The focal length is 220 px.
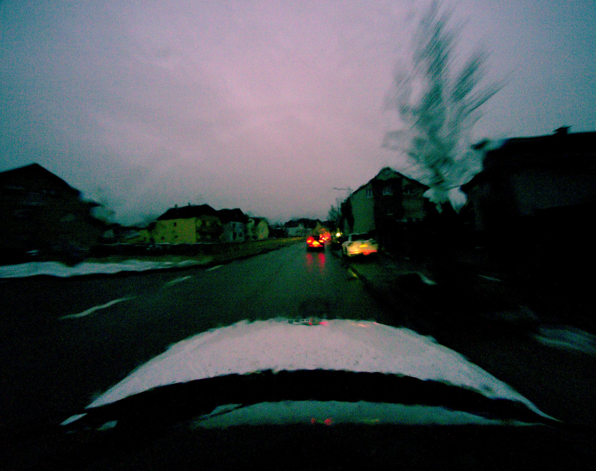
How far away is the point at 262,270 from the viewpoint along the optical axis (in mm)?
9757

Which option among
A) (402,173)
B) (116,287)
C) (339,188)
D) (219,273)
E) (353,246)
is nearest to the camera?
(402,173)

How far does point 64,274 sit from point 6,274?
9.21 ft

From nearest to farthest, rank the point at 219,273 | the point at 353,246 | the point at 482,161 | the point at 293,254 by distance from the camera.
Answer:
the point at 482,161
the point at 219,273
the point at 353,246
the point at 293,254

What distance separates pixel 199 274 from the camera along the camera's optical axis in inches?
361

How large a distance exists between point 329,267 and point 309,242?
12.1m

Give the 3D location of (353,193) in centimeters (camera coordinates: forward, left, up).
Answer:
(3333, -768, 593)

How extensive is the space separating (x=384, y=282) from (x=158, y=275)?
8.34 meters

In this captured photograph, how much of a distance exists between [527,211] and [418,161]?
12728mm

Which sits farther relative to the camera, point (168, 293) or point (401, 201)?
point (168, 293)

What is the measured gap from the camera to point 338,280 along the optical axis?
25.4 ft

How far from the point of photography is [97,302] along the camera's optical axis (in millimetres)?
5167

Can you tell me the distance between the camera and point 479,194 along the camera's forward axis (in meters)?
23.7

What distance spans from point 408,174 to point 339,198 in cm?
2022

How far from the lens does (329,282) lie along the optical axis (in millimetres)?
7391

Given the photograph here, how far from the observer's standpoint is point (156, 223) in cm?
2626

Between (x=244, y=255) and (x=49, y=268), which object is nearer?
(x=49, y=268)

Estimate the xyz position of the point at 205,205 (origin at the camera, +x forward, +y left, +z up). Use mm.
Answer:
(55039, 23768, 6968)

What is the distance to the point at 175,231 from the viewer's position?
52379 mm

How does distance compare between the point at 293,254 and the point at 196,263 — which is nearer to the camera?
the point at 196,263

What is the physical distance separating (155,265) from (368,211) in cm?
2809

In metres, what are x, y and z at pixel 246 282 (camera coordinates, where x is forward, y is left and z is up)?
(7.40, 1.84, -1.57)

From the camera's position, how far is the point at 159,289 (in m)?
6.50
